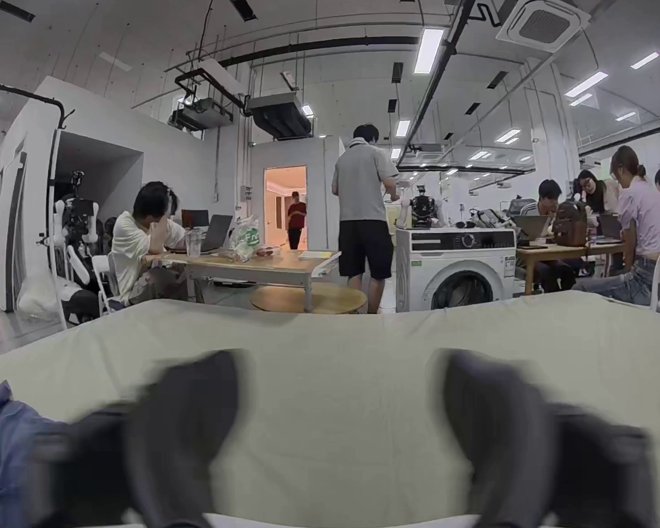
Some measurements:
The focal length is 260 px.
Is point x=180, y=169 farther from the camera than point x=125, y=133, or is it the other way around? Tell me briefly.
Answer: Point x=180, y=169, by depth.
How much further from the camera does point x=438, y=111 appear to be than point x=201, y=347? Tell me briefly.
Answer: Close to 6.27 m.
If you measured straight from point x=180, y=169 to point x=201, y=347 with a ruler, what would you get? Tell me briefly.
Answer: About 5.44 m.
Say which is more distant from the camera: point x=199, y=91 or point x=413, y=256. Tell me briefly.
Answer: My answer is point x=199, y=91.
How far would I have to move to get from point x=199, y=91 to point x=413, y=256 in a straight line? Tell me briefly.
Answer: Around 5.82 m.
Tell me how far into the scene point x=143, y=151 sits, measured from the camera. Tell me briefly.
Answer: Point x=143, y=151 sits about 3.63 m away.
